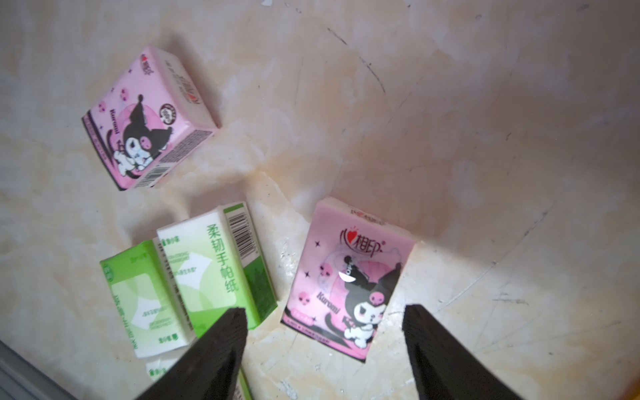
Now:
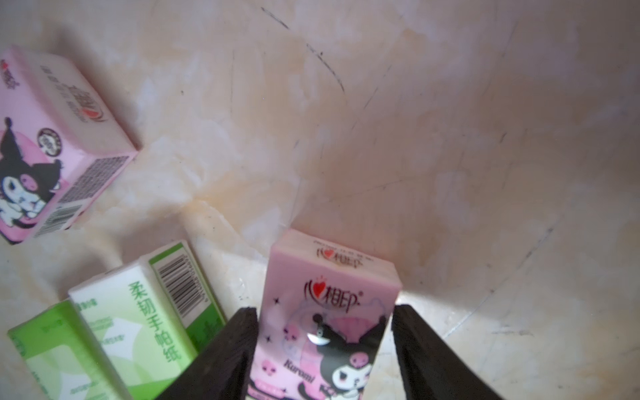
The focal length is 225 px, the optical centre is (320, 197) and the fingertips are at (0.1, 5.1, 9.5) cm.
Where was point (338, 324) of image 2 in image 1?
[363, 266]
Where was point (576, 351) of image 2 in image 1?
[564, 321]
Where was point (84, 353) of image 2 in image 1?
[159, 283]
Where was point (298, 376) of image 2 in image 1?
[326, 307]
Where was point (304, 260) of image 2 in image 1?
[342, 213]
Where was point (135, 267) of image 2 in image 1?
[213, 213]
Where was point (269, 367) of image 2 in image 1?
[304, 298]
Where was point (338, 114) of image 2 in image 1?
[379, 110]
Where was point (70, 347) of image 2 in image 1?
[149, 276]
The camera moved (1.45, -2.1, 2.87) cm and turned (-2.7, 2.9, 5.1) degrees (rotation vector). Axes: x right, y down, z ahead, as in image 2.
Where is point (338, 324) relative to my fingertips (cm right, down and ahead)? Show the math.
Same point in image 1: (363, 266)
Lens distortion: small
Corrected for the turn = (363, 266) rotated by (2.7, -2.9, -5.1) degrees = (356, 251)
Parallax in y = 251 - 324 = -73 px
Pixels from centre = 251 - 197 = 54 px
Depth = (focal length * move down - pixels from centre * move ahead) / parallax = (225 * (-2.1) - 54 * 2.87) / (-73) = (-472.5 - 154.98) / (-73) = -627.48 / (-73) = 8.6 cm
Right of the camera ≈ 0.7 cm
Down from the camera ≈ 4.5 cm
From the fingertips = (right, down, depth) - fingertips = (0.7, 4.5, 8.6) - (0.1, 5.1, 9.5) = (0.6, -0.6, -0.9) cm
Between the fingers? yes
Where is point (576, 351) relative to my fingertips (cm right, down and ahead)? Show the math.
Same point in image 1: (564, 321)
Lens distortion: small
Corrected for the turn = (564, 321) rotated by (2.7, -2.9, -5.1) degrees = (544, 282)
Parallax in y = 282 - 351 = -69 px
Pixels from centre = 282 - 197 = 85 px
Depth = (focal length * move down - pixels from centre * move ahead) / parallax = (225 * (-2.1) - 85 * 2.87) / (-69) = (-472.5 - 243.95) / (-69) = -716.45 / (-69) = 10.4 cm
Right of the camera ≈ 11.9 cm
Down from the camera ≈ 6.7 cm
From the fingertips = (right, down, depth) - fingertips = (11.9, 6.7, 10.4) - (0.1, 5.1, 9.5) = (11.8, 1.6, 0.9) cm
Between the fingers? no
